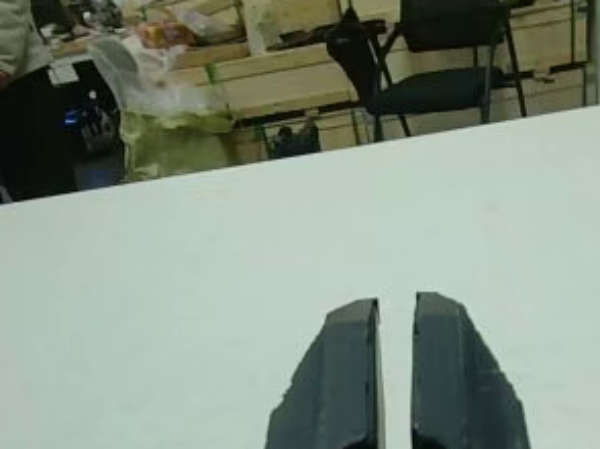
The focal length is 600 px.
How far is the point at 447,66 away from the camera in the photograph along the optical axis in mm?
2705

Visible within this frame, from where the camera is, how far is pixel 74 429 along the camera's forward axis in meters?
0.282

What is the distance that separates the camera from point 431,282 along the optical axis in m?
0.328

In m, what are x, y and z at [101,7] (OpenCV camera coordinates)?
(-1.104, -1.206, 3.949)

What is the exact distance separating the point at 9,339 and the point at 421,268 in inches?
9.89

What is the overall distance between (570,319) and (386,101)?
2.366 meters

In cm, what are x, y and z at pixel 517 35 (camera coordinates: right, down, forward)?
(98.5, -85.1, 281.3)

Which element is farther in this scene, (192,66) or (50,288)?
(192,66)

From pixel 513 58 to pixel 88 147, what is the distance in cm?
266.5

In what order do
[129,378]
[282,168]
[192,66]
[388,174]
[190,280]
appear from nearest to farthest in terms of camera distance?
[129,378] < [190,280] < [388,174] < [282,168] < [192,66]

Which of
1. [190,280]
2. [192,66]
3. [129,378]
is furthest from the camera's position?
[192,66]

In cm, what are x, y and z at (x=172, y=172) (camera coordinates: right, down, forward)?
(-54.5, -21.3, 285.4)

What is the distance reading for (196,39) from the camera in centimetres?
326.9

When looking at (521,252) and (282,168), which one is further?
(282,168)

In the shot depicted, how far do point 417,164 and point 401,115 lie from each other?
2096 mm

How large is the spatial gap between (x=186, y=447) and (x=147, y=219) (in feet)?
1.051

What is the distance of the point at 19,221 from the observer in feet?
2.076

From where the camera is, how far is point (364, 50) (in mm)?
2577

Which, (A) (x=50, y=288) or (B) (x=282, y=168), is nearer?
(A) (x=50, y=288)

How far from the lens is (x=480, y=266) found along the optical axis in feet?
1.092

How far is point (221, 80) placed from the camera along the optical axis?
3.075 meters

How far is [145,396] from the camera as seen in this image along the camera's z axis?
292 mm

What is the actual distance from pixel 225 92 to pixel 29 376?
2827 millimetres
